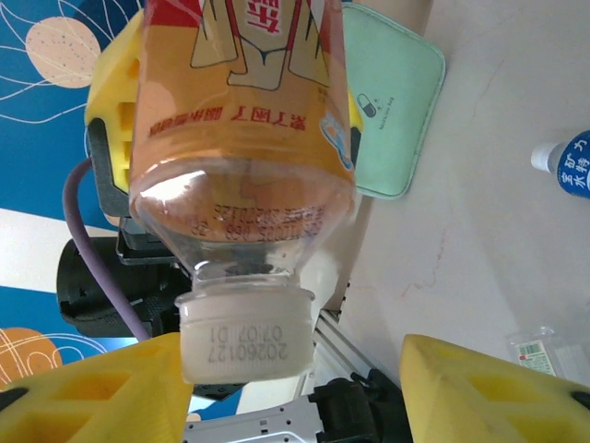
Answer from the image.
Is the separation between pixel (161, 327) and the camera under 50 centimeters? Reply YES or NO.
YES.
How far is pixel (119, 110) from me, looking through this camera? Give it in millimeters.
Depth: 120 millimeters.
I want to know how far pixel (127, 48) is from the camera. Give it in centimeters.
Pixel (127, 48) sits about 10.9 centimeters away.
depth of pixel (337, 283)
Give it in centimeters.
That's 78.2 centimeters.
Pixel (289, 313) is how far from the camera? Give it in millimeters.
75 millimeters or so.
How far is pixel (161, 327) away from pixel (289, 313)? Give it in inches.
Roughly 7.5 inches.
